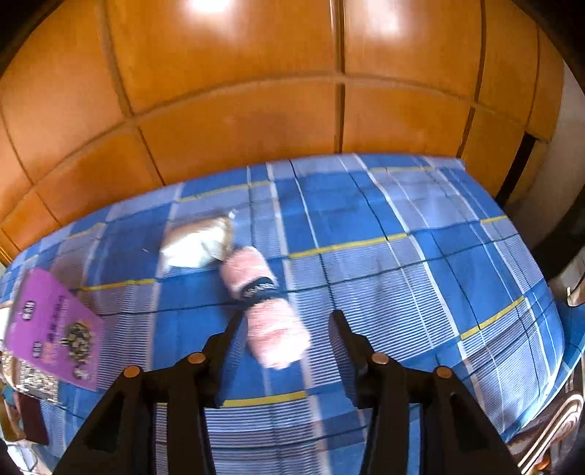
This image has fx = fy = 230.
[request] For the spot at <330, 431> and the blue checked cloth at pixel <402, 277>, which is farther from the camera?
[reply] the blue checked cloth at pixel <402, 277>
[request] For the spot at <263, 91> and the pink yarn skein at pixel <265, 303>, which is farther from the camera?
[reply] the spot at <263, 91>
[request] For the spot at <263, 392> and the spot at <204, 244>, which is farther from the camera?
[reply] the spot at <204, 244>
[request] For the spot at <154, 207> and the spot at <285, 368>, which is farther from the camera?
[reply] the spot at <154, 207>
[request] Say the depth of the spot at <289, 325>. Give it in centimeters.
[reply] approximately 18.2 cm
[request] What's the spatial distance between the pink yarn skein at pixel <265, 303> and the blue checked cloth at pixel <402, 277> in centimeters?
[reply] approximately 15.9 cm
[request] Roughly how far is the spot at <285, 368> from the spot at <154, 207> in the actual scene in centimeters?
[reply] approximately 34.0 cm
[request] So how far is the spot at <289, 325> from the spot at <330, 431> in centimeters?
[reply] approximately 10.6 cm
